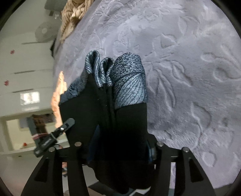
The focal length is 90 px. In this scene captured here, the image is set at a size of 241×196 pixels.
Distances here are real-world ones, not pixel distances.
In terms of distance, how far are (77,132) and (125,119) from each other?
0.177m

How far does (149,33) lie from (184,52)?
6.8cm

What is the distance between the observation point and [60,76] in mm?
439

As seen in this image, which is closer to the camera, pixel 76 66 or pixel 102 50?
pixel 102 50

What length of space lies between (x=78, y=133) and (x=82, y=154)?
0.159m

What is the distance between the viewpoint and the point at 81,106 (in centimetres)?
18.0

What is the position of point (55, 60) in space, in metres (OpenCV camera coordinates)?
(-0.629, -0.432, 0.702)

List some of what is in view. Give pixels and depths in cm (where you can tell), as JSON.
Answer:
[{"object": "fan", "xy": [44, 31]}, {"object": "pants", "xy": [117, 120], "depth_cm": 8.8}]

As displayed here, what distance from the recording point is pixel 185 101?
0.251 feet

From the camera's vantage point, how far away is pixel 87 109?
170 millimetres

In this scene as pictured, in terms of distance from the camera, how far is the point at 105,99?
0.310 feet

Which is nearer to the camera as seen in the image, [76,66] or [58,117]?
[76,66]

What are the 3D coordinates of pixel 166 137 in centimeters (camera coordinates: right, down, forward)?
(6.3, 4.6, 10.4)

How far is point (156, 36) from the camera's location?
0.328 feet

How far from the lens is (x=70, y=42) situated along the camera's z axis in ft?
1.071

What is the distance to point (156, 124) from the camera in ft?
0.364

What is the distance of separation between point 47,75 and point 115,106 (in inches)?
77.60

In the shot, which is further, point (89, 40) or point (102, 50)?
point (89, 40)
